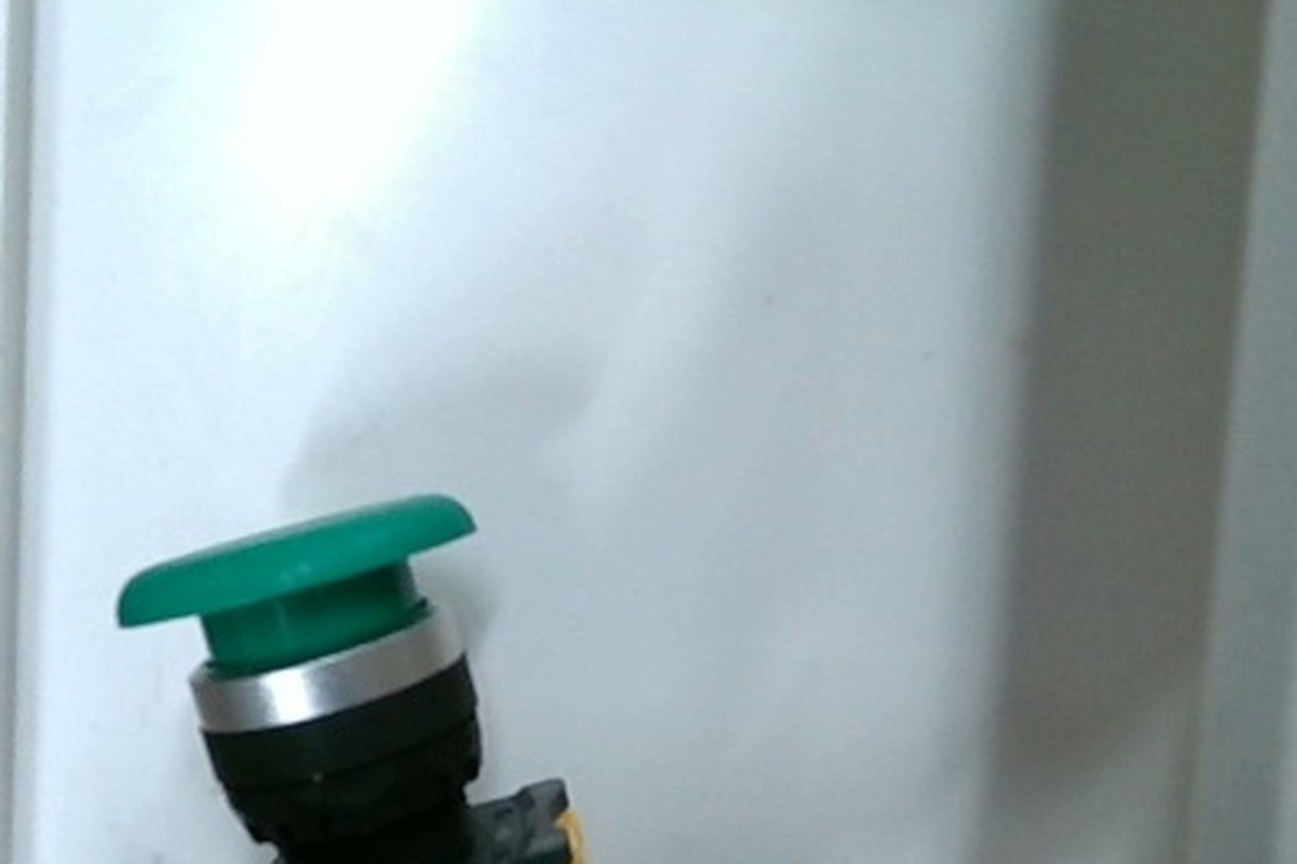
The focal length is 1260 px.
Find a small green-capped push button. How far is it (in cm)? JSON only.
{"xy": [305, 590], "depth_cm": 12.1}
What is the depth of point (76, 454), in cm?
18.6
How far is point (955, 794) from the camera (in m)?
0.203
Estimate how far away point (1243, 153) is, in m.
0.194
